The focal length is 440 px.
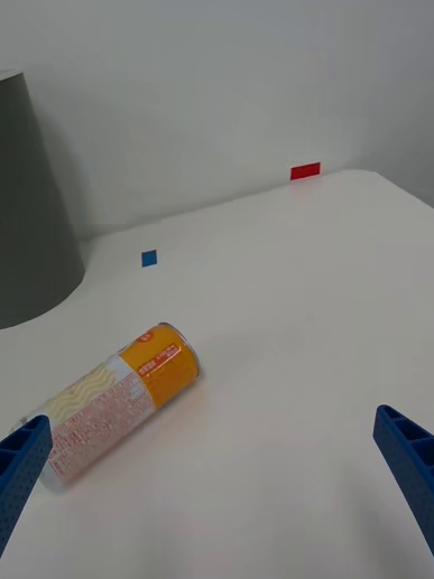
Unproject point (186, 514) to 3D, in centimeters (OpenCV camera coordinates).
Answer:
(-1.9, 13.8, 26.6)

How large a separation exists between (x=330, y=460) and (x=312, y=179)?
457mm

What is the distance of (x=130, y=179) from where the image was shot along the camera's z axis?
59.8 cm

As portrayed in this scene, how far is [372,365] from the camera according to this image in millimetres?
334

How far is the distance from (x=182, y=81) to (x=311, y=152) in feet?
0.670

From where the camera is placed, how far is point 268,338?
38.1 centimetres

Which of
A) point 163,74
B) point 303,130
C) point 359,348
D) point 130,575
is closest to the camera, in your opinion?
point 130,575

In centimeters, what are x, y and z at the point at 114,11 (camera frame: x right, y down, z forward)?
(-11.4, -31.1, 49.2)

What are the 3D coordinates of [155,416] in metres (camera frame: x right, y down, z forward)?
(-0.047, 0.097, 0.334)

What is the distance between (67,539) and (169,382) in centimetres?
11.8

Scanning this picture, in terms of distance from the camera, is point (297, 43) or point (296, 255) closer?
point (296, 255)

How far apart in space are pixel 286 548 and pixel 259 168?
1.634 ft

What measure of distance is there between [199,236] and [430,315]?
29.3cm

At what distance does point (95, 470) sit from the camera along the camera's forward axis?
0.994 ft

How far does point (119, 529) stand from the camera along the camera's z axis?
0.265 meters

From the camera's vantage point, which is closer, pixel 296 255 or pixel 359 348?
pixel 359 348

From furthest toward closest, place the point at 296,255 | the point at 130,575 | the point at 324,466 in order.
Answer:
the point at 296,255, the point at 324,466, the point at 130,575

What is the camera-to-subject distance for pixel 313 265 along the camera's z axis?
0.460 meters

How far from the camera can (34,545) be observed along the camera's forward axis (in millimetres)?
266

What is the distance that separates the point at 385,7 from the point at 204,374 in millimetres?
502

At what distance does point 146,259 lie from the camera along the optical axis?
0.542m

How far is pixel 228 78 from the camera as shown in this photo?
553mm

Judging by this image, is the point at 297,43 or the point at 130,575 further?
the point at 297,43
